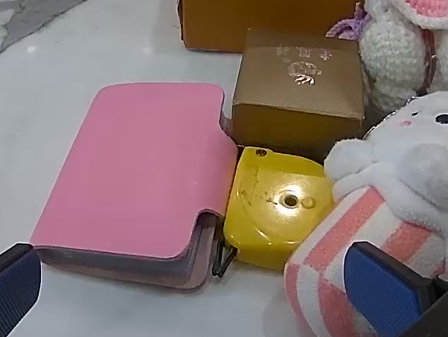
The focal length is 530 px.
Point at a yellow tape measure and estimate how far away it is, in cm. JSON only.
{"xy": [273, 204], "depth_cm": 21.3}
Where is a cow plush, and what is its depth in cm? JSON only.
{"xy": [417, 190], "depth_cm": 15.9}
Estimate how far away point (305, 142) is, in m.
0.229
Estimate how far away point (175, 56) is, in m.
0.317
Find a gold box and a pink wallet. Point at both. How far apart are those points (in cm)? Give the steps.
Gold box: pixel (297, 91), depth ≈ 22.7 cm
Pink wallet: pixel (147, 176), depth ≈ 22.6 cm
Difference in the image plane ≈ 7.5 cm
Depth difference = 22.7 - 22.6 = 0.1 cm
Total distance = √(difference in the image plane² + depth difference²) = √(7.5² + 0.1²) = 7.5 cm
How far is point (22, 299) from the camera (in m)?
0.122
